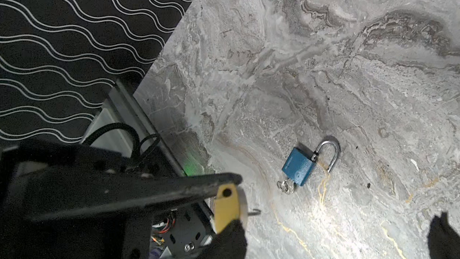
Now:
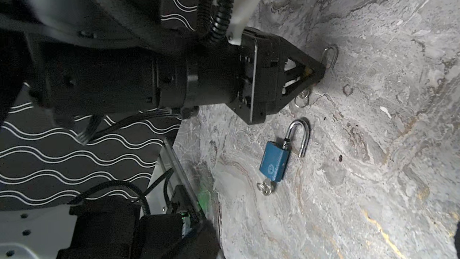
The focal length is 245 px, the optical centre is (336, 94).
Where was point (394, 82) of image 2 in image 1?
[426, 145]
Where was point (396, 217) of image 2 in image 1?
[410, 241]
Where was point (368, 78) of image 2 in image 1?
[404, 132]
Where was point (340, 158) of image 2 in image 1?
[368, 185]
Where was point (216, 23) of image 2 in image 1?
moved
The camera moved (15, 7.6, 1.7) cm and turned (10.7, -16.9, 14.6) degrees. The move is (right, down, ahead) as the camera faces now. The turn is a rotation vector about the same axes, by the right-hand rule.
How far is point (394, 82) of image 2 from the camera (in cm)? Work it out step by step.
In image 1: (426, 145)
Lens distortion: small
Corrected for the turn = (426, 145) rotated by (-10.7, 16.9, -14.6) degrees = (549, 168)
Shift in x = 549 − 394 = 155 px
Pixels from centre = 549 − 336 = 213 px
Depth = (focal length × move right − pixels from centre × move ahead) ÷ shift = (245 × 15 − 213 × 1.7) ÷ 155 = (3675 − 362.1) ÷ 155 = 3312.9 ÷ 155 = 21.4 cm
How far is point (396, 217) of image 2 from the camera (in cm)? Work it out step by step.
In image 1: (410, 241)
Lens distortion: small, but non-square pixels can throw off triangulation
Estimated depth ≈ 18.5 cm
